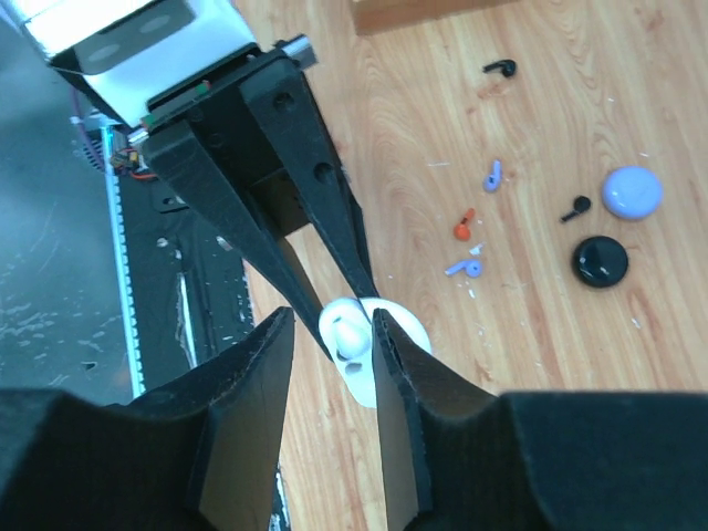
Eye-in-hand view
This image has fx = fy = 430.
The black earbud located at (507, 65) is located 15 inches from the end effector's fingertips.
